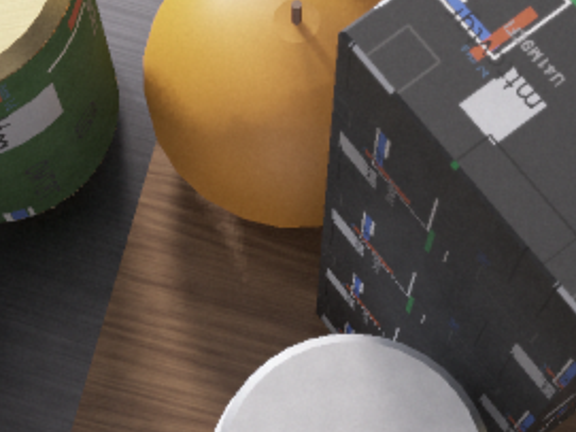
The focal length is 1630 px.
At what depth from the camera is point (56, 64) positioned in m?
0.398

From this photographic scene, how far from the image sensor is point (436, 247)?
306 millimetres

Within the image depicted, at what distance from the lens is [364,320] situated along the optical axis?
0.413m

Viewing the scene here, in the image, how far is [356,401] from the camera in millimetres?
330

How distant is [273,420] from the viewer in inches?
12.95
